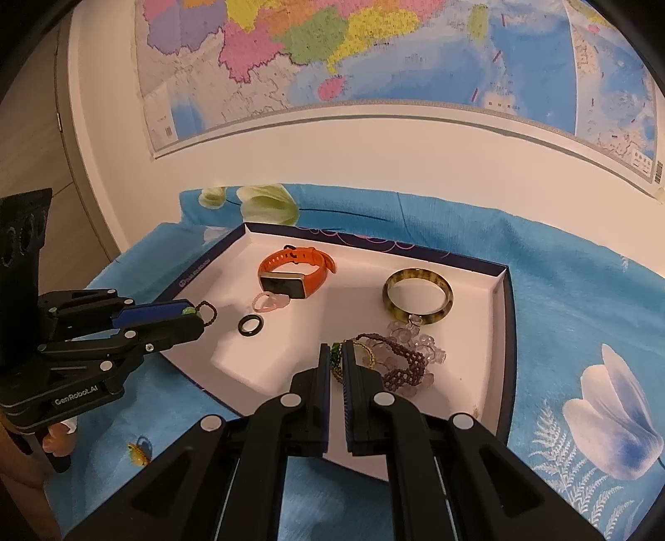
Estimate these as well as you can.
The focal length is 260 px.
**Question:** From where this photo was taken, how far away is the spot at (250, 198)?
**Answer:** About 368 mm

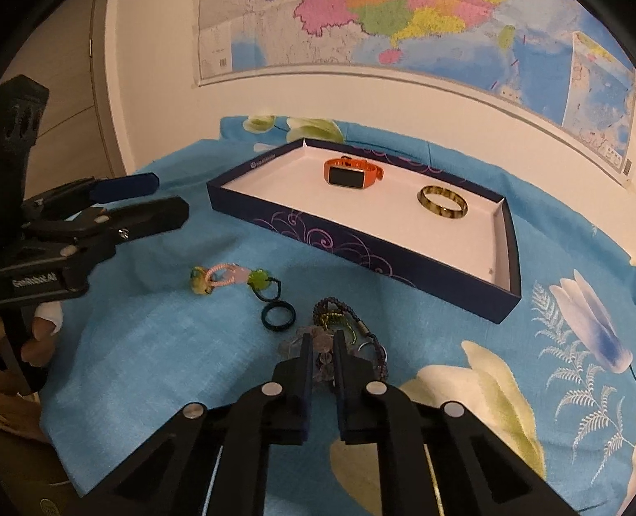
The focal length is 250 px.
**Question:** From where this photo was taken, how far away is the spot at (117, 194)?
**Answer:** About 144 mm

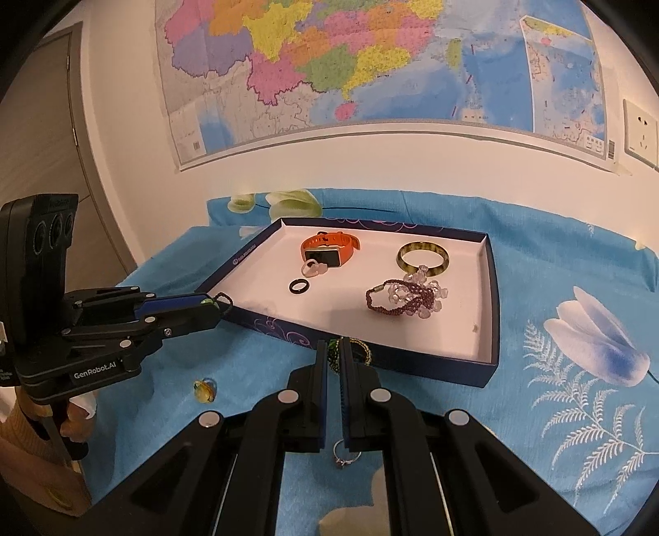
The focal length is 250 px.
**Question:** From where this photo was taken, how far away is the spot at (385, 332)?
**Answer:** About 212 mm

